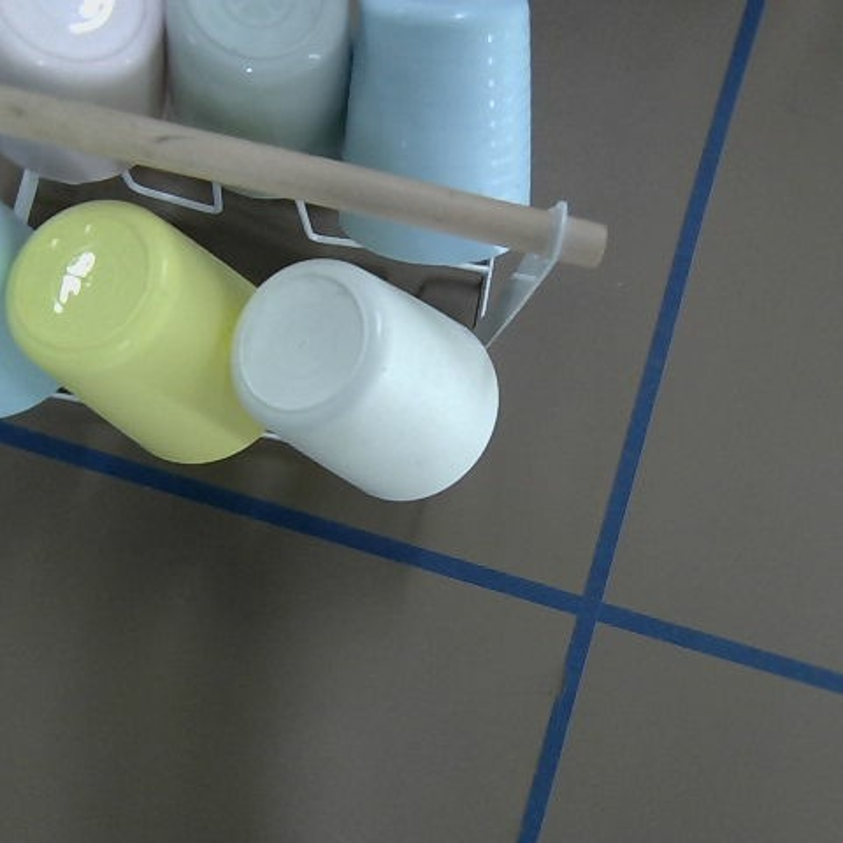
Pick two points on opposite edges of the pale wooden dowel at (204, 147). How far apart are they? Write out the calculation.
Actual size ≈ 1.3 cm
Edge pixels: (198, 176), (208, 131)
Apparent size = √((208 − 198)² + (176 − 131)²) = 46 px
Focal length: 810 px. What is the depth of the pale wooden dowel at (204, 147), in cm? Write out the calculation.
Depth = focal length × actual size ÷ apparent size = 810 × 1.3 ÷ 46 = 22.9 cm
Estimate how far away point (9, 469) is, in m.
0.383
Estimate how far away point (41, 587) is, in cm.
37.9
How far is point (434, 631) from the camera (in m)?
0.396
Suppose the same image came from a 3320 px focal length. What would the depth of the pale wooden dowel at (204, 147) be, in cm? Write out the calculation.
Depth = focal length × actual size ÷ apparent size = 3320 × 1.3 ÷ 46 = 93.8 cm
